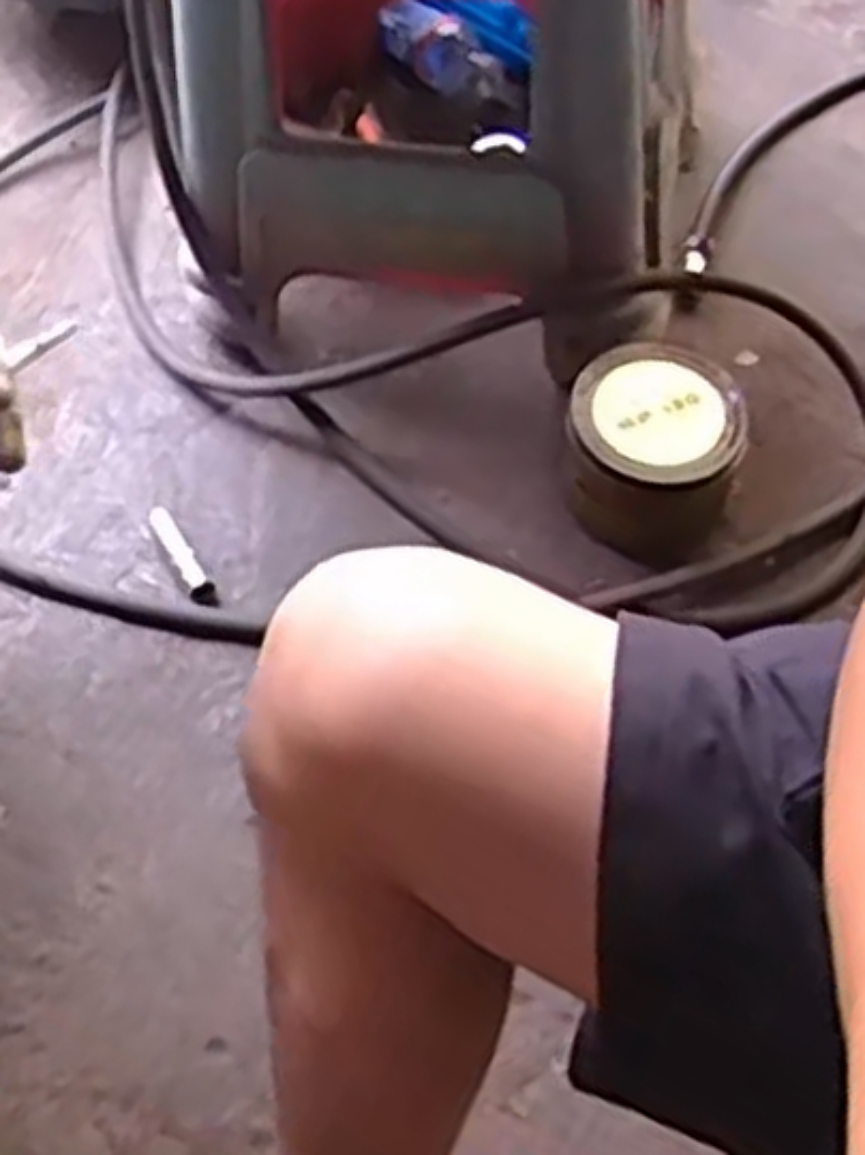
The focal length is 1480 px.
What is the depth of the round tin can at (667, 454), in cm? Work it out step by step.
Endpoints: (655, 343), (655, 566)
Real size ~ 16.5 cm
Size in pixels = 566 - 343 = 223 px
Depth = focal length * real size / size in pixels = 1480 * 16.5 / 223 = 109.5 cm
